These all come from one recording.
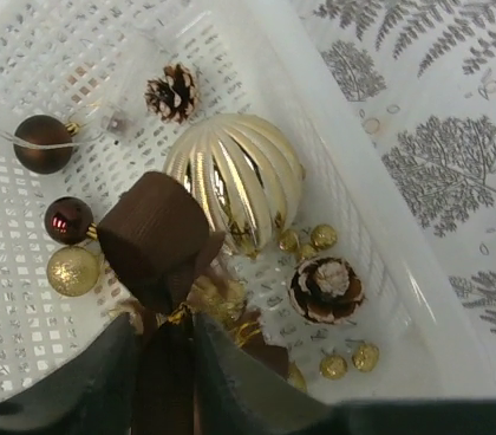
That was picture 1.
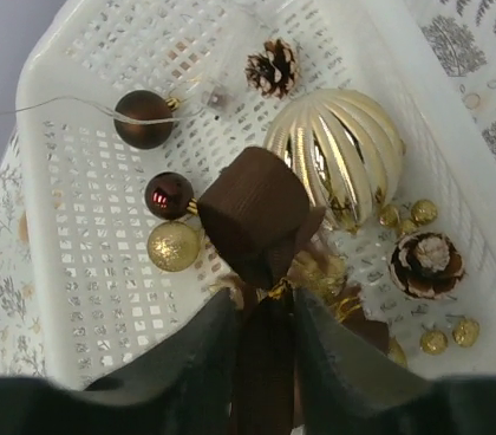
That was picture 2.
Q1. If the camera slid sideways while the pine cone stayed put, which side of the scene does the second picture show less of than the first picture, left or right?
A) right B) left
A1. A

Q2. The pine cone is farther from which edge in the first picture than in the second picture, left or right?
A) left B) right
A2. B

